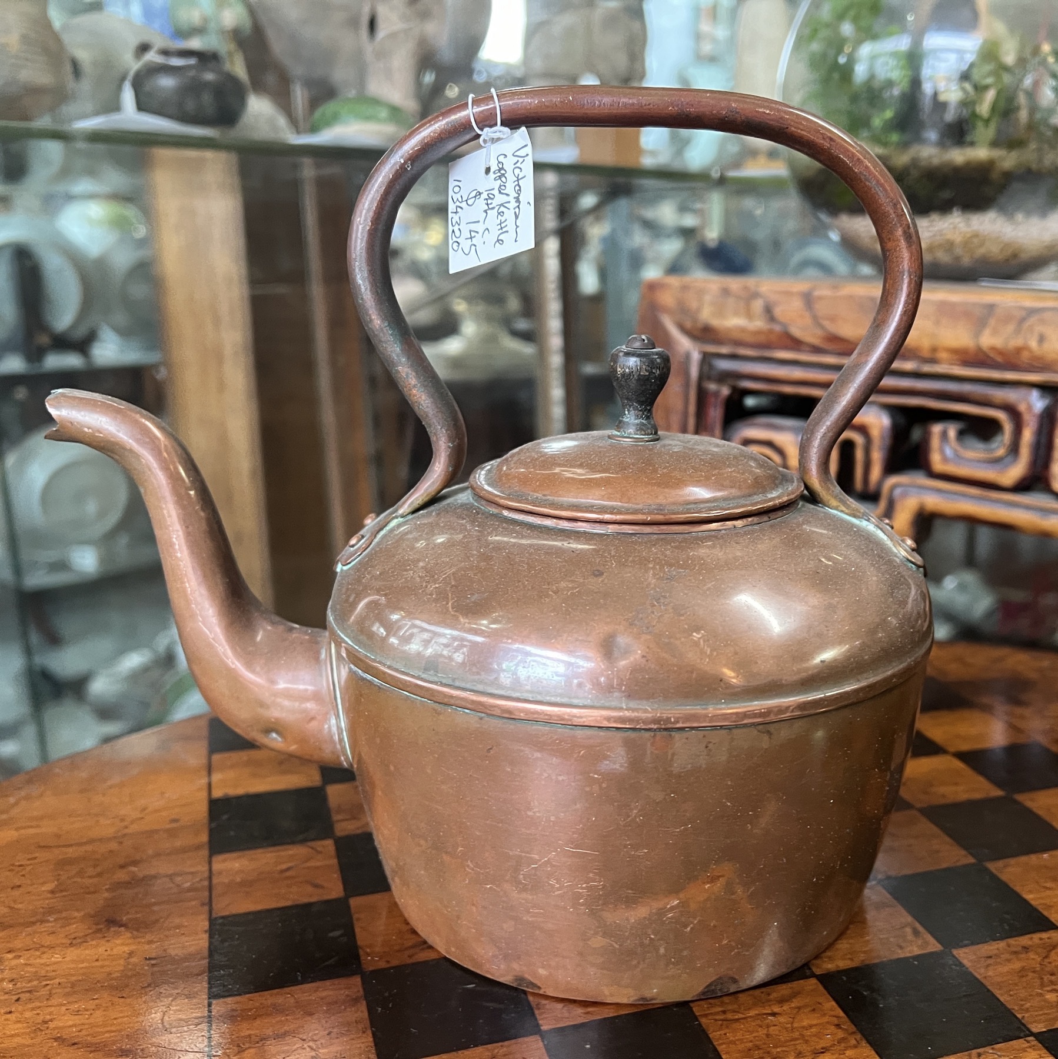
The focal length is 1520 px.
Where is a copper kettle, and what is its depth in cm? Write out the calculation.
Position in the image: (588, 640)
Endpoints: (403, 137), (721, 989)
Size in the image = sqrt((721 - 403)**2 + (989 - 137)**2) = 909 px
Physical size ~ 28.8 cm
Distance from the camera = focal length * physical size / size in the image = 1520 * 28.8 / 909 = 48.2 cm
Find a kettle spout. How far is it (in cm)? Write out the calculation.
Position in the image: (215, 590)
Endpoints: (79, 390), (336, 765)
Size in the image = sqrt((336 - 79)**2 + (765 - 390)**2) = 455 px
Physical size ~ 16.4 cm
Distance from the camera = focal length * physical size / size in the image = 1520 * 16.4 / 455 = 54.8 cm
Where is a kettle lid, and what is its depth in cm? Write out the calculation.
Position in the image: (635, 465)
Endpoints: (483, 465), (798, 478)
Size in the image = sqrt((798 - 483)**2 + (478 - 465)**2) = 315 px
Physical size ~ 10.4 cm
Distance from the camera = focal length * physical size / size in the image = 1520 * 10.4 / 315 = 50.2 cm
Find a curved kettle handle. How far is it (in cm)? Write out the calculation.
Position in the image: (630, 115)
Endpoints: (350, 263), (918, 250)
Size in the image = sqrt((918 - 350)**2 + (263 - 250)**2) = 568 px
Physical size ~ 19.1 cm
Distance from the camera = focal length * physical size / size in the image = 1520 * 19.1 / 568 = 51.1 cm
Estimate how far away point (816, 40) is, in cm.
79.3
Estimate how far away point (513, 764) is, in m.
0.461
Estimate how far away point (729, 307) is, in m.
0.790
